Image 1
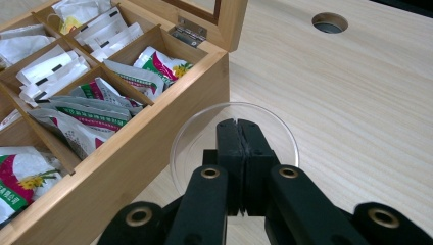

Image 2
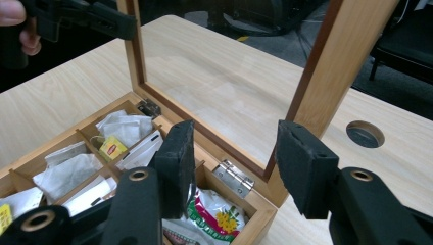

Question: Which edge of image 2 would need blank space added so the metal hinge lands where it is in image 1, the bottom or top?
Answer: bottom

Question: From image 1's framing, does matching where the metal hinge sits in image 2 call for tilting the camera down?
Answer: no

